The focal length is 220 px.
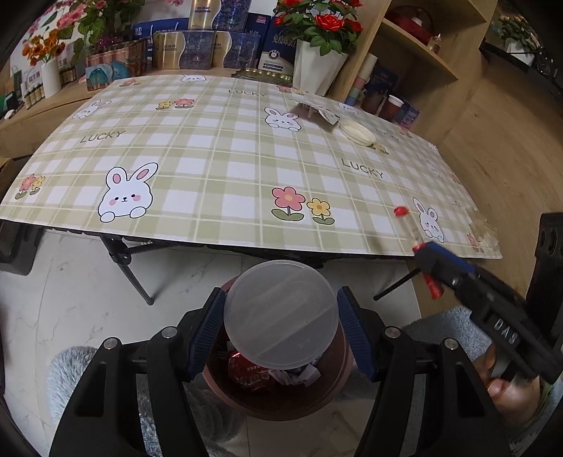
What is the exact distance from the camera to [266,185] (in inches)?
10.32

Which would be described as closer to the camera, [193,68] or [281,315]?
[281,315]

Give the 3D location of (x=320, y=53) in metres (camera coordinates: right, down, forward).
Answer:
(0.112, -0.497, 0.434)

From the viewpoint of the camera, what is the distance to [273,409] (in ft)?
0.845

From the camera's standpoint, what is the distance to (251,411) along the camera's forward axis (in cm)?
22.5

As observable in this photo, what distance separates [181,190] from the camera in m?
0.225

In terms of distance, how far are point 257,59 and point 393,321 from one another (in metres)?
1.197

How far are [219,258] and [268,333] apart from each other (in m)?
0.644

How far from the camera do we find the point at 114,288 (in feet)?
1.787

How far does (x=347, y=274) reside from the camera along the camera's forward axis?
0.810 meters

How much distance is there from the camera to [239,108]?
37.8 cm

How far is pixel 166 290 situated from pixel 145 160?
19.49 inches

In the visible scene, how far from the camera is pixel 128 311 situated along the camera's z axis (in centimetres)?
52.4

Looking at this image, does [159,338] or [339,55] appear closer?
[159,338]

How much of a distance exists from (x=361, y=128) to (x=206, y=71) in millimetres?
593

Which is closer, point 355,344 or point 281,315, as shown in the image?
point 355,344

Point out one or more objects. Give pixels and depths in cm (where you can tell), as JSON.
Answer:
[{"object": "plastic lid", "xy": [282, 315], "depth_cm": 11.4}, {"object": "bin", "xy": [271, 397]}]

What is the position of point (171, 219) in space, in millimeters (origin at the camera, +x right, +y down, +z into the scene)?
(-111, -15, 201)
